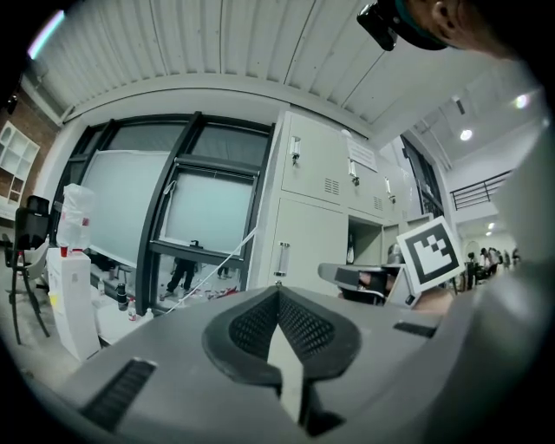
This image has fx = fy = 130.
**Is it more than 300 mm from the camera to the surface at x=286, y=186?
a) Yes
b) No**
a) Yes

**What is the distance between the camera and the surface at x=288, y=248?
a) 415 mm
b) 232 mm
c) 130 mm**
a) 415 mm

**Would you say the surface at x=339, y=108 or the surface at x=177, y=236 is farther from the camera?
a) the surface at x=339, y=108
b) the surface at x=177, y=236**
a) the surface at x=339, y=108

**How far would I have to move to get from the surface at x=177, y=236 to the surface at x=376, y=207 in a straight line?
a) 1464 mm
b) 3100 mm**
a) 1464 mm

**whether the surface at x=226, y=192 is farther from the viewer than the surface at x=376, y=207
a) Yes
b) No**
a) Yes

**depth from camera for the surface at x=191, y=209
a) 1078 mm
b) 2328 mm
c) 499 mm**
a) 1078 mm

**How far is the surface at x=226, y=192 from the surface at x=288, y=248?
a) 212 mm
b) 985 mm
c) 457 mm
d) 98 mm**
b) 985 mm

